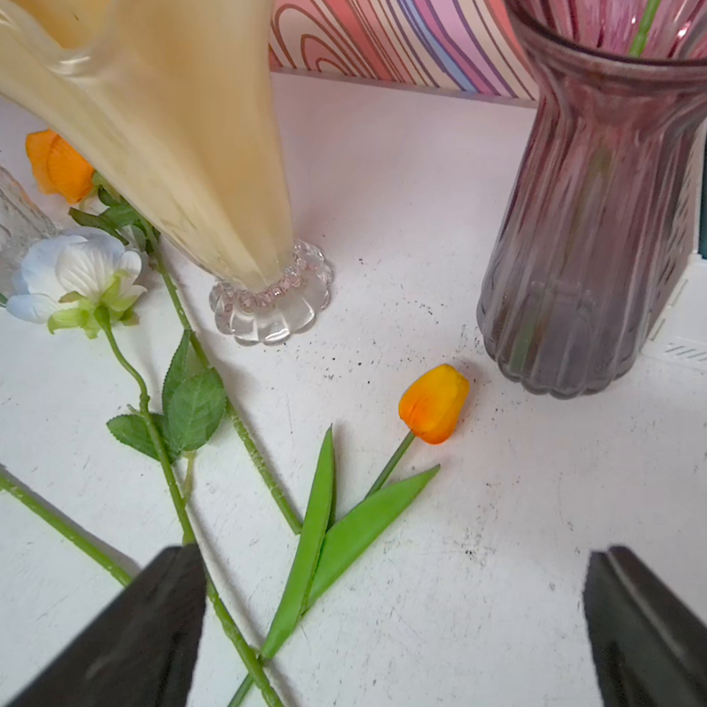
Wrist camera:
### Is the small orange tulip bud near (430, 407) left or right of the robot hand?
Right for the small orange tulip bud near (430, 407).

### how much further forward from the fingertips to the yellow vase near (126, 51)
Close to 12.5cm.

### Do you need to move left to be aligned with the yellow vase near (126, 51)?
yes

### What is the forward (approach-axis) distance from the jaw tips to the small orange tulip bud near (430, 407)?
That'd be 17.0cm.

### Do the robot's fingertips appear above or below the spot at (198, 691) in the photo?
In the photo, the robot's fingertips are above the spot at (198, 691).

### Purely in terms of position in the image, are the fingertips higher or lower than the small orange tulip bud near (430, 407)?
The fingertips are lower in the image.

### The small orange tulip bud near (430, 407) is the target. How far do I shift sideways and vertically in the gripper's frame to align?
The gripper should go 1.4cm right and 9.7cm down.

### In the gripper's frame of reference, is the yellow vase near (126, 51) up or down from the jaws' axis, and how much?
It's 8.2cm up in the gripper's frame.

